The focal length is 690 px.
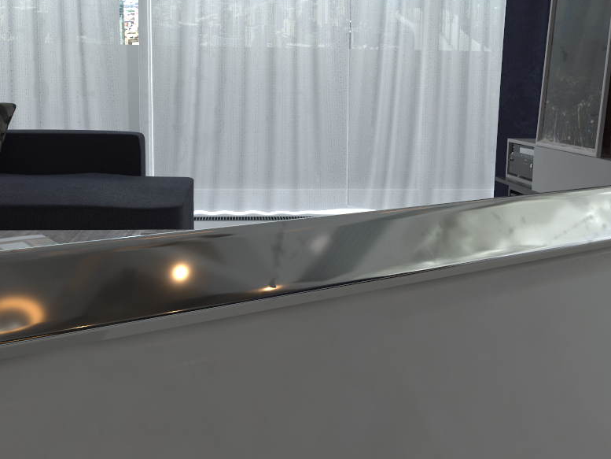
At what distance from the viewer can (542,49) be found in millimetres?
3971

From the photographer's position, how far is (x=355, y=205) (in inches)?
161

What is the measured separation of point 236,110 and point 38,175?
3.97ft

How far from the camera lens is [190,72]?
388 centimetres

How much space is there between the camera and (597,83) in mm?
2431

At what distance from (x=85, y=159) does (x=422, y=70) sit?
1947 millimetres

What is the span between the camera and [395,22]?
3897 mm

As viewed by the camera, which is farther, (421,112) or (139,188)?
(421,112)

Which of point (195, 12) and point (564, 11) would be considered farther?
point (195, 12)

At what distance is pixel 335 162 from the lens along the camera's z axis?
4039mm

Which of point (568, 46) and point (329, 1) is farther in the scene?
point (329, 1)

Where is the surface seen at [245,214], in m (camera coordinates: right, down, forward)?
(-0.35, -0.09, 4.02)

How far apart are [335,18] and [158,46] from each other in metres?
1.01

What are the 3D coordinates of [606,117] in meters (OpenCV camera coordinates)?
(1.06, -0.39, 2.43)

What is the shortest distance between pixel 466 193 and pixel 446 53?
33.1 inches

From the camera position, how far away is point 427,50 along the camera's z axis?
13.0 ft

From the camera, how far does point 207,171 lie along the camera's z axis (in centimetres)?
399

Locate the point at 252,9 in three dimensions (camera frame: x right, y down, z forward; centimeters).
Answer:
(-30, -124, 382)

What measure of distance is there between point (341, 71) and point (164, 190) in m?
1.50

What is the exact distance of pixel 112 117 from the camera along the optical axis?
3.91 metres

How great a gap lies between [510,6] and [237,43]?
5.22 ft

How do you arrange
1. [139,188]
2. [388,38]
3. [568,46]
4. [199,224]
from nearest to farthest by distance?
[568,46] → [139,188] → [199,224] → [388,38]

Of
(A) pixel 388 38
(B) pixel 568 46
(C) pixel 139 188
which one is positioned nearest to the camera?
(B) pixel 568 46
